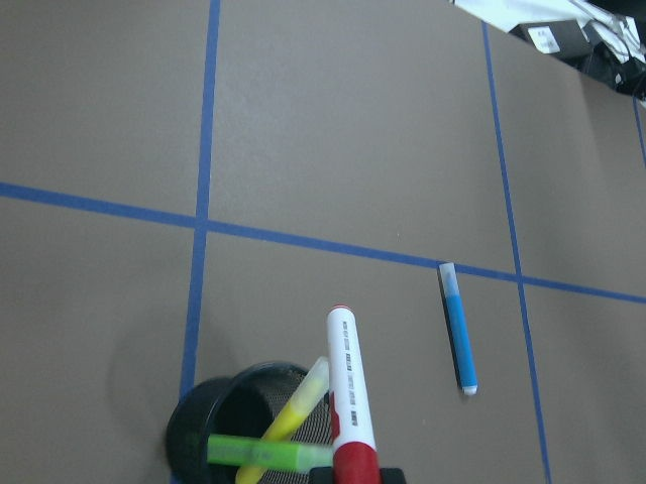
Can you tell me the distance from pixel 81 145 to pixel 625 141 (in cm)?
87.5

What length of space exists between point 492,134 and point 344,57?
0.778ft

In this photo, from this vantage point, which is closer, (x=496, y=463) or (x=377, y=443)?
(x=377, y=443)

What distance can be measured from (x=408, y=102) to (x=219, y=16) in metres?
0.237

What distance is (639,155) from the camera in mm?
846

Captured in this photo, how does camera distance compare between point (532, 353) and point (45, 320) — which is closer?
point (45, 320)

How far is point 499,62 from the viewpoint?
697 mm

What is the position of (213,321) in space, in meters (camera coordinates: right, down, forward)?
(-0.087, 0.061, 0.372)

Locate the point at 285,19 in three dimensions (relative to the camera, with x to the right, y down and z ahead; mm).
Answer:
(-41, -242, 504)

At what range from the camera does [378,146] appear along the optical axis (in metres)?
0.520

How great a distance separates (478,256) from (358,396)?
414 millimetres

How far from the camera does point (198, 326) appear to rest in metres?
0.364

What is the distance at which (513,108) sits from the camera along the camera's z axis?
2.231ft

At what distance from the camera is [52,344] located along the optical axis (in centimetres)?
31.2

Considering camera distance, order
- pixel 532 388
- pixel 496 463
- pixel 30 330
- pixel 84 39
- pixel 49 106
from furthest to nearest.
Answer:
pixel 532 388 > pixel 496 463 > pixel 84 39 > pixel 49 106 > pixel 30 330

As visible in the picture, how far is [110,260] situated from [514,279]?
45.1cm

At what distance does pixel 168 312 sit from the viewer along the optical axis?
0.356 meters

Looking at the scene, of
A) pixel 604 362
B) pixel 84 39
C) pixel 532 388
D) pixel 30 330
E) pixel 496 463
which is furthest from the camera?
pixel 604 362

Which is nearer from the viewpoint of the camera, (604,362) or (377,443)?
(377,443)

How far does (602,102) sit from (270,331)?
0.771 metres

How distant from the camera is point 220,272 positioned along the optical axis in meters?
0.386

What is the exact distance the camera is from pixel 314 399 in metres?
0.269

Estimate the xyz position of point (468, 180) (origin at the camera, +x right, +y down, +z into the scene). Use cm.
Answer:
(18.1, -7.8, 58.2)
